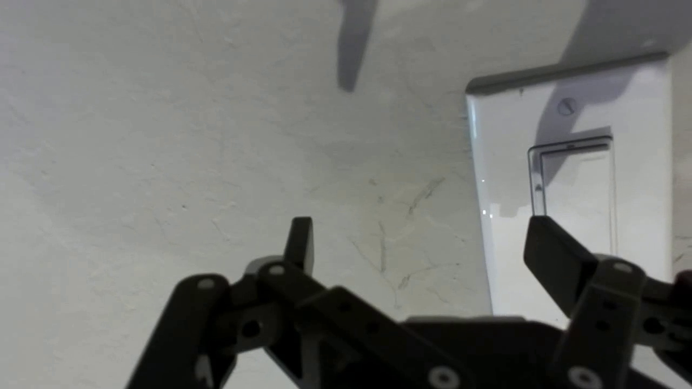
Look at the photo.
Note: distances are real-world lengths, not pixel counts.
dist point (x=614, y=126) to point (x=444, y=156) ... 2.8 inches
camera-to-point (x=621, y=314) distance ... 3.5 inches
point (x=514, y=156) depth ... 7.1 inches
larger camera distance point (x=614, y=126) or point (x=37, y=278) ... point (x=37, y=278)
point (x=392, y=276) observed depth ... 8.6 inches
